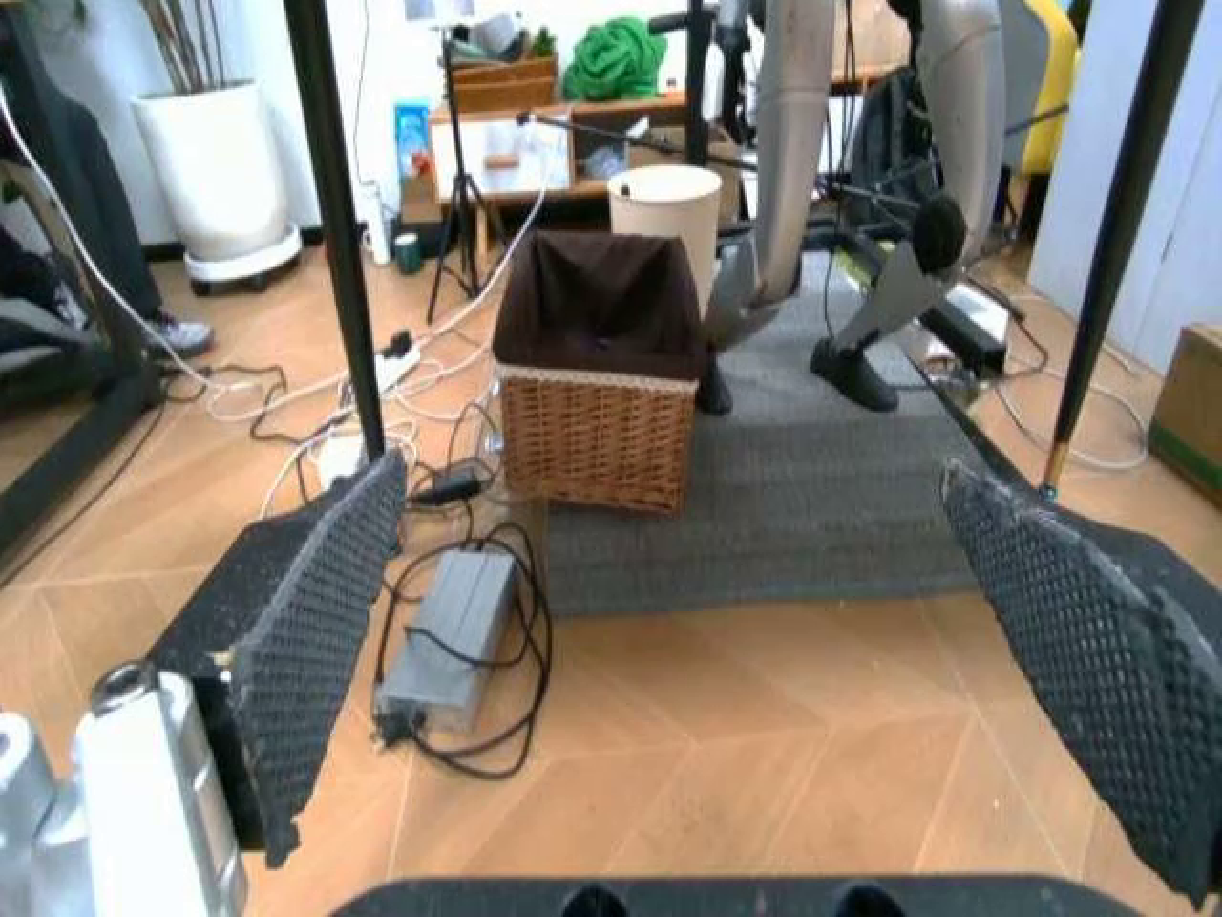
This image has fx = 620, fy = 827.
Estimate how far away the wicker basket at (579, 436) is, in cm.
97.7
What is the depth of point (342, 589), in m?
0.094
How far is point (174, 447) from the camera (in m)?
1.508
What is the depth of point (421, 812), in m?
0.822
